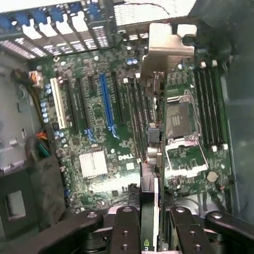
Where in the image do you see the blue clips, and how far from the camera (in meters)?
[40, 19], 0.247 meters

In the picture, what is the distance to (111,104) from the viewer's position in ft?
1.22

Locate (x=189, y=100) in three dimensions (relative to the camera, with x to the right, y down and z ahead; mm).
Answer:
(112, -48, 366)

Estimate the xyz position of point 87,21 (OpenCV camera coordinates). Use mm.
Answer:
(-48, -129, 257)

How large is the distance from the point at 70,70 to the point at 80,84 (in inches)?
1.19

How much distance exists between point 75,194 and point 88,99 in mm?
174

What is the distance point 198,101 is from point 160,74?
0.840 feet

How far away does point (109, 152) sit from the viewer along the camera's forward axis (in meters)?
0.38

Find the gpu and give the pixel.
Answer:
[151,180]

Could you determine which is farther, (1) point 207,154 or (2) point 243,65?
(1) point 207,154

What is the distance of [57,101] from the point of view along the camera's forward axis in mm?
359

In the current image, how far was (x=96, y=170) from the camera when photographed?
37.0cm

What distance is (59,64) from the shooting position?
369 millimetres

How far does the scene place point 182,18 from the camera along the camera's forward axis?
0.33m

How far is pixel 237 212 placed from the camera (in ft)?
1.23

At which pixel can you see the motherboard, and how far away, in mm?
[103, 158], 368 mm

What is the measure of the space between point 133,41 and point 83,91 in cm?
12.1

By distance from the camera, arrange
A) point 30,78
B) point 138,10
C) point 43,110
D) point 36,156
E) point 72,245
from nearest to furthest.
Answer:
1. point 72,245
2. point 138,10
3. point 36,156
4. point 30,78
5. point 43,110

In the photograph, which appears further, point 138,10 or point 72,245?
point 138,10

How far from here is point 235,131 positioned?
1.129ft
